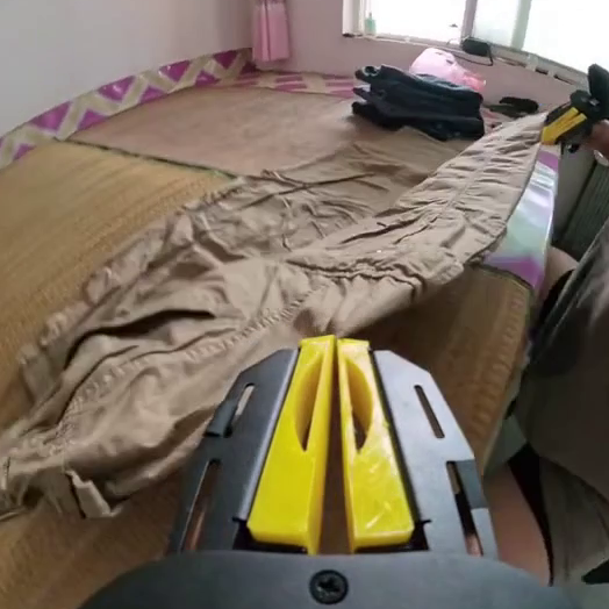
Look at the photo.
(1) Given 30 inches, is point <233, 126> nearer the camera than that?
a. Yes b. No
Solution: b
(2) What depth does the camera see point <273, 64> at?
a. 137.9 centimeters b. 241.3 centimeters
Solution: b
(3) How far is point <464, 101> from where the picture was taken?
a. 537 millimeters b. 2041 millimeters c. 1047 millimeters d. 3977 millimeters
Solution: c
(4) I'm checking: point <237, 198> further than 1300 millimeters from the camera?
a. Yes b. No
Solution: b
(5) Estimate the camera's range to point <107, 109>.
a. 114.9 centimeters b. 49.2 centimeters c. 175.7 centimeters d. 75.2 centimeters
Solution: c
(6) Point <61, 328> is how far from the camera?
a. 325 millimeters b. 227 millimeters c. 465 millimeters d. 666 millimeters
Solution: c
